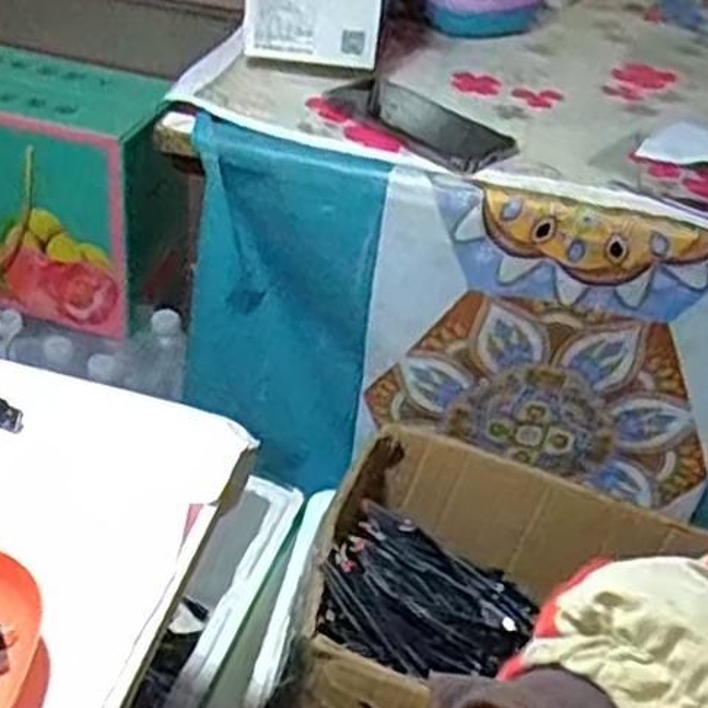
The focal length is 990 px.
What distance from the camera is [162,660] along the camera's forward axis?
3.202 feet

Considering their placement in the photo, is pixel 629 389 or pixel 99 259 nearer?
pixel 629 389

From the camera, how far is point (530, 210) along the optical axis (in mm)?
784

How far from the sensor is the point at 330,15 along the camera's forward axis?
0.869 m

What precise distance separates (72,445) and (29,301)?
0.586m

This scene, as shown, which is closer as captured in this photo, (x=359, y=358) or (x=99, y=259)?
(x=359, y=358)

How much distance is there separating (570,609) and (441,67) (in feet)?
2.268

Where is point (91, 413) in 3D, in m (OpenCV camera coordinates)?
(-0.150, 0.034, 0.555)

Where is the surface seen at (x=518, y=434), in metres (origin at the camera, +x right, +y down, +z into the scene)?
(0.148, 0.074, 0.901)

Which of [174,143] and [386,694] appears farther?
[174,143]

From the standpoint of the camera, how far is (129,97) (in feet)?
3.343

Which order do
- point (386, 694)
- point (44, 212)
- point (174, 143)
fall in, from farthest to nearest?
point (44, 212) → point (174, 143) → point (386, 694)

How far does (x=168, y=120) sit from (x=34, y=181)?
23.3cm

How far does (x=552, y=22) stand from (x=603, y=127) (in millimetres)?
240

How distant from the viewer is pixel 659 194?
799 millimetres

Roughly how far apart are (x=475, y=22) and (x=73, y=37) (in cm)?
42.4

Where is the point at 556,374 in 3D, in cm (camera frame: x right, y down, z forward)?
(17.2, 1.9, 86.0)

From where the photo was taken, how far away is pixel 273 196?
0.823 m

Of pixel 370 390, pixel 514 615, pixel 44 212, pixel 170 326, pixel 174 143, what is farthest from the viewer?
pixel 170 326

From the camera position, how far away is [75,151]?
3.144 ft

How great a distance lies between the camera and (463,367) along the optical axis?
2.855 feet

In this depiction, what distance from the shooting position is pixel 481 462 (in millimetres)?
862

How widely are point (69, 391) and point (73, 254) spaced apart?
49.1 centimetres
